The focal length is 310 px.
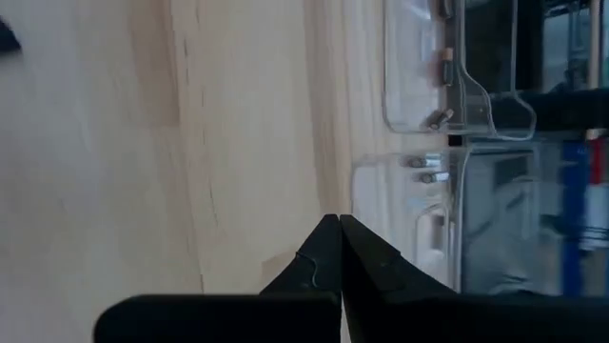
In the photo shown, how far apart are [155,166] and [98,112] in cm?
3.9

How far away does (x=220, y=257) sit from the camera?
0.208 meters

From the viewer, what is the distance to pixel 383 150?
33.6 cm

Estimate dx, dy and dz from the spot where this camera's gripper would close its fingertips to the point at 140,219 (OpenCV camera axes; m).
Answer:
(-0.105, 0.008, 0.065)

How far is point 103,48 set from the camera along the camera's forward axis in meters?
0.158

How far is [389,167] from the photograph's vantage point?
34.6 cm

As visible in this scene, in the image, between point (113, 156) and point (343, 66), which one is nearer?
point (113, 156)

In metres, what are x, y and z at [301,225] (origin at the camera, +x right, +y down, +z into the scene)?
(-0.005, 0.043, 0.258)

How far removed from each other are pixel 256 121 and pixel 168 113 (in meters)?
0.062

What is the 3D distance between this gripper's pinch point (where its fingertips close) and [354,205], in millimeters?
201

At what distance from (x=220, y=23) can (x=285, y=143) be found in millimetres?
95

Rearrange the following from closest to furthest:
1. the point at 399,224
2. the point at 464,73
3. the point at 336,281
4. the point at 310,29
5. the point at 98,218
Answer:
the point at 336,281
the point at 98,218
the point at 310,29
the point at 399,224
the point at 464,73

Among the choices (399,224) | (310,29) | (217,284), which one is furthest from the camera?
(399,224)

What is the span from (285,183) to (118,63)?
13.5 cm

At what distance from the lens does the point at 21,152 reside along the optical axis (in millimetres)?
139

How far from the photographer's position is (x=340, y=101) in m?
0.285

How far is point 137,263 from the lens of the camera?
6.83 inches

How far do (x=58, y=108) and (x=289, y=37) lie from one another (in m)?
0.161

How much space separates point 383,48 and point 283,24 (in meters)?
0.136

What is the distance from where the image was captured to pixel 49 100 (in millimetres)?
144

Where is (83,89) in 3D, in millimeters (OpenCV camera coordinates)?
(-112, -42, 153)

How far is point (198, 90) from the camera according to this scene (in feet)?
0.635

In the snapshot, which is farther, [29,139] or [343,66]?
[343,66]

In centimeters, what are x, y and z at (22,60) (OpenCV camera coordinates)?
(-12.8, -5.1, 13.8)

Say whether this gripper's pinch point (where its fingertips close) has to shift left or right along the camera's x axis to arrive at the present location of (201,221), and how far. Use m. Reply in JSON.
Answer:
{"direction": "left", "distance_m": 0.079}

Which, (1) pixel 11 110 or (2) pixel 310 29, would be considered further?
(2) pixel 310 29

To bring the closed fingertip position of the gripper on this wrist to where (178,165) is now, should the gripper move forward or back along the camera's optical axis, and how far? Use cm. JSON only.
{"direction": "forward", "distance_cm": 7.8}
